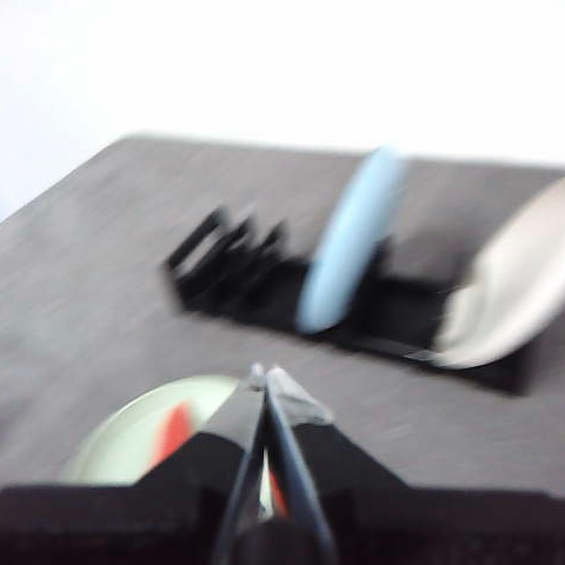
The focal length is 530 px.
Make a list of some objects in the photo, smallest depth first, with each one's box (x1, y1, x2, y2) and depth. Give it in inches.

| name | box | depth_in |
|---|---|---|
| blue plate | [297, 148, 404, 333] | 17.7 |
| white plate | [62, 375, 238, 485] | 20.7 |

